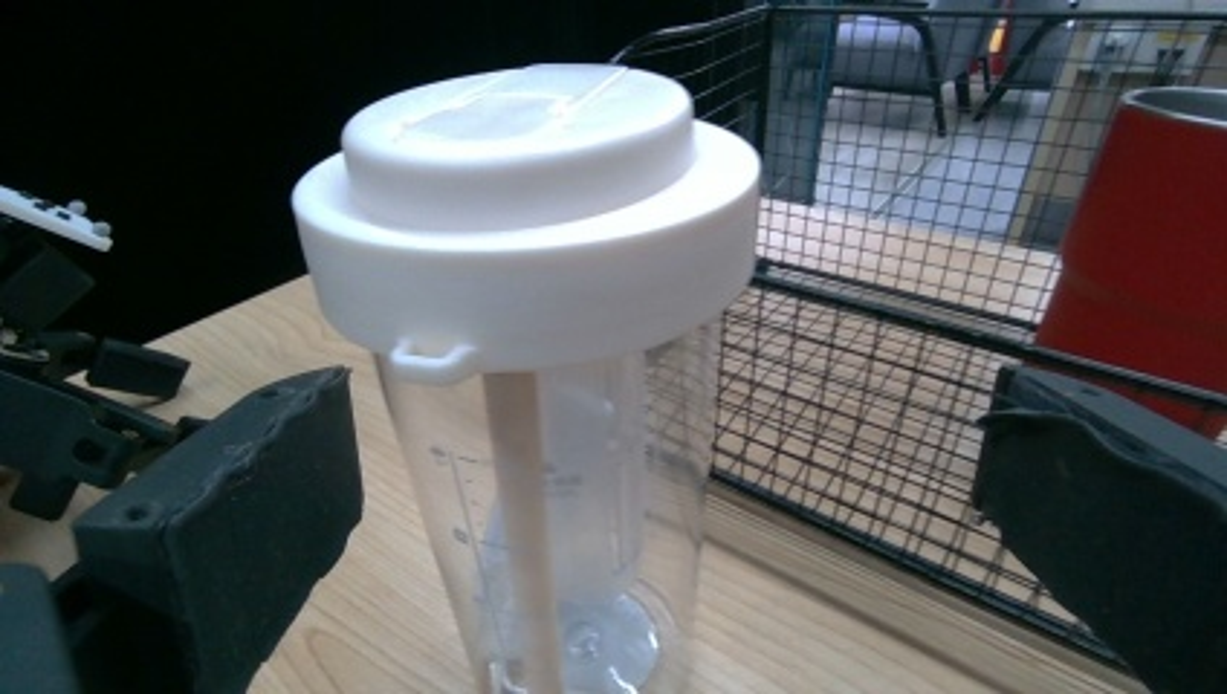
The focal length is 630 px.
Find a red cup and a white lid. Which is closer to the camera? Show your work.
Red cup: at (1135, 316), depth ≈ 22.8 cm
White lid: at (525, 215), depth ≈ 9.1 cm
Depths: 9.1 < 22.8
Closer to the camera: white lid
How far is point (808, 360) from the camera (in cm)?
34.3
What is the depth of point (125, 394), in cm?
32.6
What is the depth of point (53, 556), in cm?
24.7
